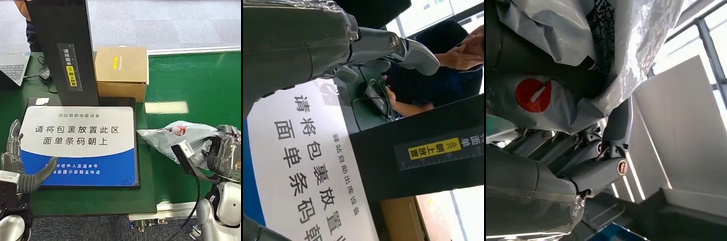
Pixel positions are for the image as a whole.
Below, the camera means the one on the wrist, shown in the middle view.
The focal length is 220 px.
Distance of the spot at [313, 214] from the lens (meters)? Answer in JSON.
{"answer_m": 0.316}
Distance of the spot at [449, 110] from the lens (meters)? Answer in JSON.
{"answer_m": 0.351}
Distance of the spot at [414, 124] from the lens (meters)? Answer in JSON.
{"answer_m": 0.382}
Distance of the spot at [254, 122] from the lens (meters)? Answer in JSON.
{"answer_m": 0.281}
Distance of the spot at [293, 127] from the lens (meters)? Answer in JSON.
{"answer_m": 0.335}
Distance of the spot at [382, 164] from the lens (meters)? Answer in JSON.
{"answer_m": 0.420}
